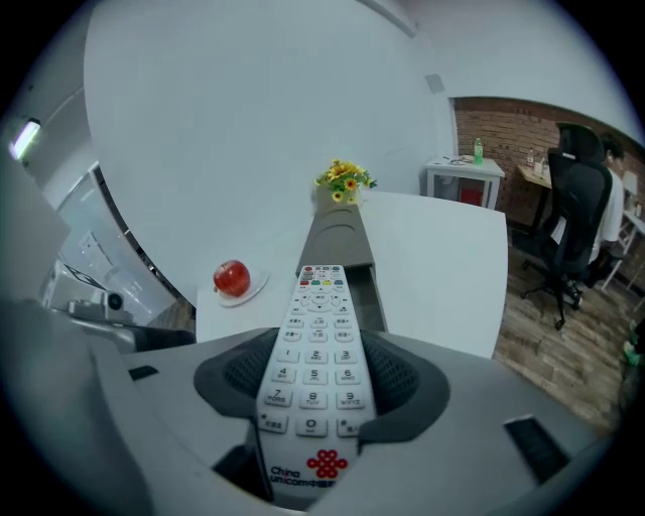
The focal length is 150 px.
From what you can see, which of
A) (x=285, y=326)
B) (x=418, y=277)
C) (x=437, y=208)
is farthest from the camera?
(x=437, y=208)

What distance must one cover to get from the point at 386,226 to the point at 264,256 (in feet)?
1.227

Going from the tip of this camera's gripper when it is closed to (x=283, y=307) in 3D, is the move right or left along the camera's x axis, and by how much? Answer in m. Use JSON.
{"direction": "left", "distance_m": 0.064}

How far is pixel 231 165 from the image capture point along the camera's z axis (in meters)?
0.387

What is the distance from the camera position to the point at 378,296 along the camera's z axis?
17.6 cm

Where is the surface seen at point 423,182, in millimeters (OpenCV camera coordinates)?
(961, -684, 1199)

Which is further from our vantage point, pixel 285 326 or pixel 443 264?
pixel 443 264

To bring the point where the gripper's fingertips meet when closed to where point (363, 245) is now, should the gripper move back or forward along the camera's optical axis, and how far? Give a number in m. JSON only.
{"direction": "forward", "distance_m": 0.142}

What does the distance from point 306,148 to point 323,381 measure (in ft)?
2.113

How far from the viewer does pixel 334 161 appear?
479mm

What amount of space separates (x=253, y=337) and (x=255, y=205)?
1.603 feet

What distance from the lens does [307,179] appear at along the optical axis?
1.817ft

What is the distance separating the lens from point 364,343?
0.088 meters

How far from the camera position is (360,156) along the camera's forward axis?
2.183 feet

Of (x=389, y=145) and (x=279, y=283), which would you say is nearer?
(x=279, y=283)

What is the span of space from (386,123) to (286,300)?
1.063 metres

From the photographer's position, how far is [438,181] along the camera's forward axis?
1058mm

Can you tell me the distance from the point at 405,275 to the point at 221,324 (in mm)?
385

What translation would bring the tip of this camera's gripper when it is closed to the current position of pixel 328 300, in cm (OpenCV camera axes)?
(1.2, -1.9, 0.7)

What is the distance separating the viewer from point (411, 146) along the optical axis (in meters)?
0.915

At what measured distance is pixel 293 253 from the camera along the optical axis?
1.396ft

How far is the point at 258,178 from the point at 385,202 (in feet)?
1.526

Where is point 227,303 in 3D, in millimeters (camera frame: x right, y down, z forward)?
(-219, 112, 314)

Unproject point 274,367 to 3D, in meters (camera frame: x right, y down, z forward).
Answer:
(-0.026, 0.062, 0.071)

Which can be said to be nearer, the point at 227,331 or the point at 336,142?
the point at 227,331

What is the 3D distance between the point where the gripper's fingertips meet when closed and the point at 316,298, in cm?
2.2

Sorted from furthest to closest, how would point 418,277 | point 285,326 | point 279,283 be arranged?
point 279,283 > point 418,277 > point 285,326
